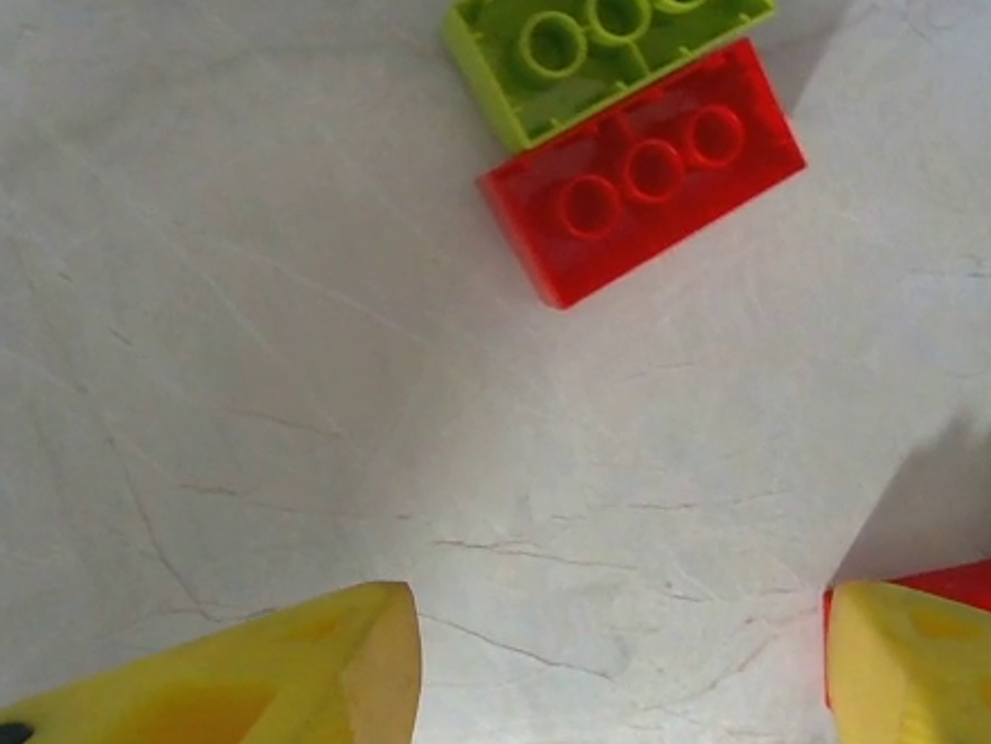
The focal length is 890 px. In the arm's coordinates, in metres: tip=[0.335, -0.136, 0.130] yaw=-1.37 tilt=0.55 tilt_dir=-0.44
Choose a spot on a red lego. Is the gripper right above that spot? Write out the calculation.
Red lego: pixel (611, 192)
Where the gripper would land: (449, 445)
Offset right in the picture ≈ 0.031 m
Offset up in the picture ≈ 0.055 m
Picture right, in the arm's axes = (cos(yaw), sin(yaw)) = (cos(-1.37), sin(-1.37)) = (0.199, -0.980)
Picture up, in the arm's axes = (-sin(yaw), cos(yaw)) = (0.980, 0.199)
Move = offset right · picture right + offset up · picture up = 0.031 · (0.199, -0.980) + 0.055 · (0.980, 0.199) = (0.060, -0.019) m
New position = tip + move = (0.335, -0.136) + (0.060, -0.019) = (0.395, -0.155) m
Length of the move = √(0.060² + (-0.019)²) = 0.063 m
Lined up (within 0.02 m)? 0.063 ≥ 0.02, so no
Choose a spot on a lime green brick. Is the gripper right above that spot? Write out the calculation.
Lime green brick: pixel (620, 10)
Where the gripper would land: (449, 445)
Offset right in the picture ≈ 0.033 m
Offset up in the picture ≈ 0.094 m
Picture right, in the arm's axes = (cos(yaw), sin(yaw)) = (cos(-1.37), sin(-1.37)) = (0.199, -0.980)
Picture up, in the arm's axes = (-sin(yaw), cos(yaw)) = (0.980, 0.199)
Move = offset right · picture right + offset up · picture up = 0.033 · (0.199, -0.980) + 0.094 · (0.980, 0.199) = (0.099, -0.014) m
New position = tip + move = (0.335, -0.136) + (0.099, -0.014) = (0.434, -0.150) m
Length of the move = √(0.099² + (-0.014)²) = 0.100 m
Lined up (within 0.02 m)? 0.100 ≥ 0.02, so no
